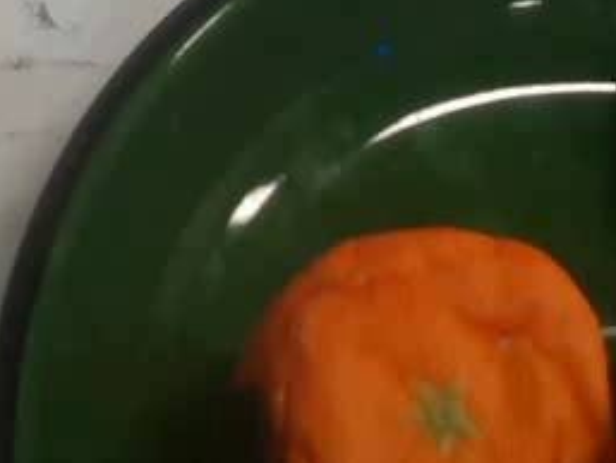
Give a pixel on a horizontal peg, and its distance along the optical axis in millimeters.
Horizontal peg not visible
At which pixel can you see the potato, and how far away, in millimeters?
No potato in this image
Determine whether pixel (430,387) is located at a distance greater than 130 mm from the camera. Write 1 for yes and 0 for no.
1
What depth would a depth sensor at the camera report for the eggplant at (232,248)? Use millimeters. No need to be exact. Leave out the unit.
Not found
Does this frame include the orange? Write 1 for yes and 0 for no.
1
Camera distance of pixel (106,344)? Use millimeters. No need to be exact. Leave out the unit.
224
